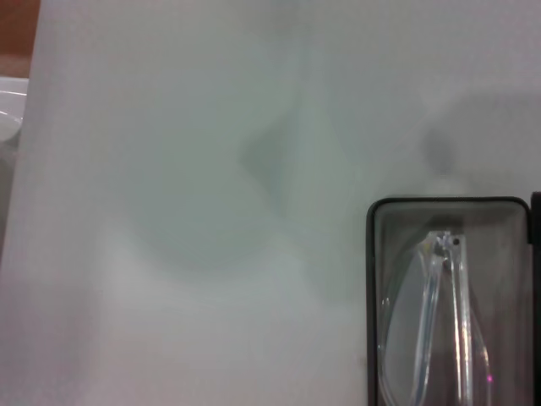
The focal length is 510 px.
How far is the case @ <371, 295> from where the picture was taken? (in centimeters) I'd estimate 23.0 centimeters.
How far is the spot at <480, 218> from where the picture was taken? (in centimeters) I'd estimate 23.0 centimeters.
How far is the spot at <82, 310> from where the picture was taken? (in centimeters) I'd estimate 23.6 centimeters.
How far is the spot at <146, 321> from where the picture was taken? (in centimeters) I'd estimate 23.5 centimeters.
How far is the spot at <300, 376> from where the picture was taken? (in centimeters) I'd estimate 23.3 centimeters.
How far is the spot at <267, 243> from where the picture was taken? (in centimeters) I'd estimate 23.4 centimeters.
